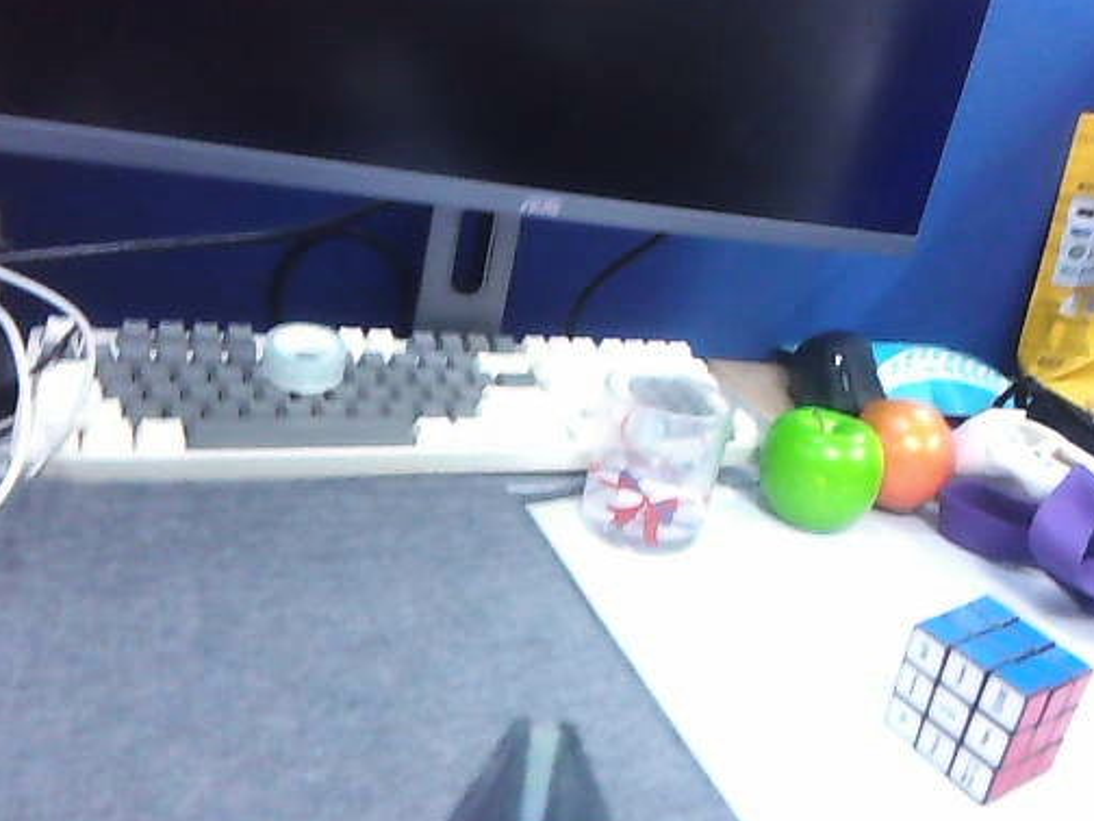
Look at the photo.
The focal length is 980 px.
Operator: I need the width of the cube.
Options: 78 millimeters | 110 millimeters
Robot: 78 millimeters
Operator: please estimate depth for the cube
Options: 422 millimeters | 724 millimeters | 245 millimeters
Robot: 422 millimeters
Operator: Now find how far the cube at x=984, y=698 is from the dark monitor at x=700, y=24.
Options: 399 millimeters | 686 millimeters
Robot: 399 millimeters
